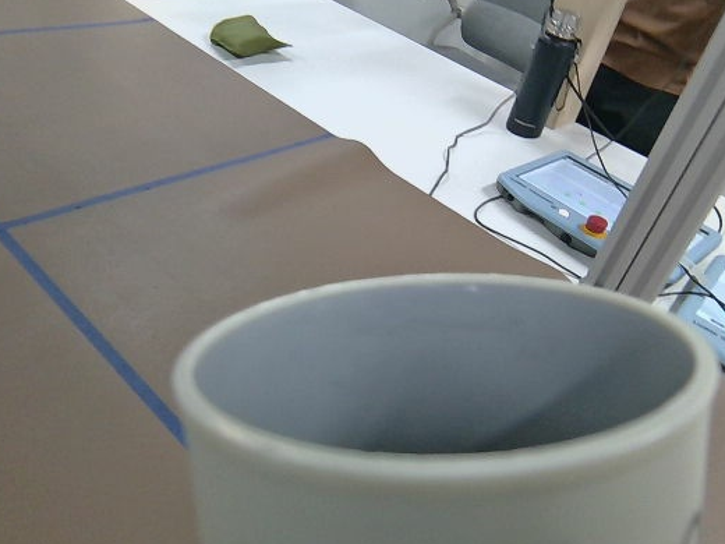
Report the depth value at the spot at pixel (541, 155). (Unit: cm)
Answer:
114.4 cm
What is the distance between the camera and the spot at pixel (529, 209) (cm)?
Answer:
94.6 cm
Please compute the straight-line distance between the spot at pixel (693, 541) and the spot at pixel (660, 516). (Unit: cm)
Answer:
1.3 cm
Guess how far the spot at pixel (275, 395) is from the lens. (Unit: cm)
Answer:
13.2 cm
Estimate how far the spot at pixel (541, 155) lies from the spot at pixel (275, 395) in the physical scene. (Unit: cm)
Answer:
109.3 cm
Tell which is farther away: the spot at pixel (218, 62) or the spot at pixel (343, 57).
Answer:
the spot at pixel (343, 57)
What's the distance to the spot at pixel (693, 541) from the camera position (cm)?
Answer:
8.9 cm
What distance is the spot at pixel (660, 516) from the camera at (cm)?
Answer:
8.2 cm
